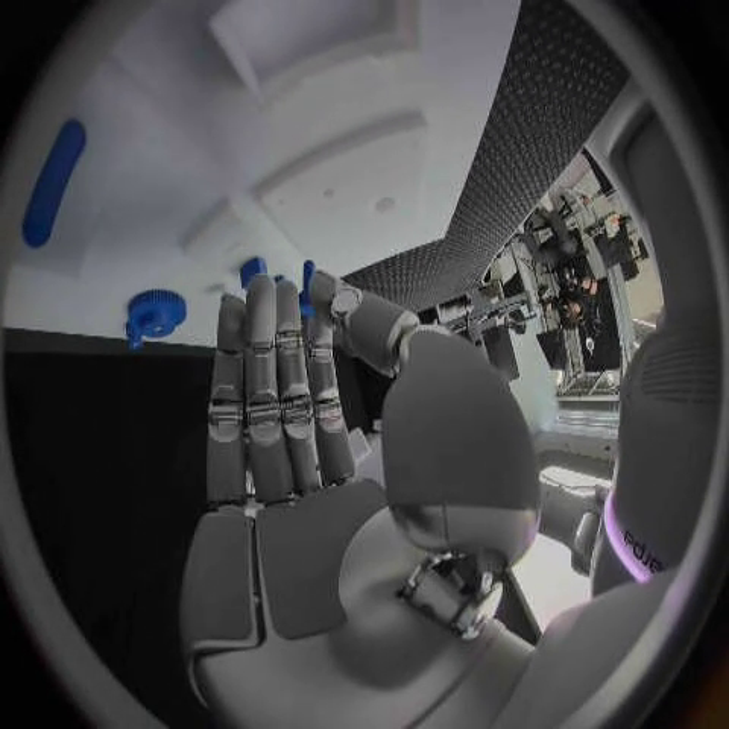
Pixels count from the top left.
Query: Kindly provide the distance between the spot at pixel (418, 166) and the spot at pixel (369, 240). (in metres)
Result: 0.085
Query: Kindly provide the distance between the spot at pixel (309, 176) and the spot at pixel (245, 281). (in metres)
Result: 0.086
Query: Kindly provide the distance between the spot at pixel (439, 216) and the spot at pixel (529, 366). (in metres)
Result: 2.825
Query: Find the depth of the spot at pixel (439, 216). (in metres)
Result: 0.187
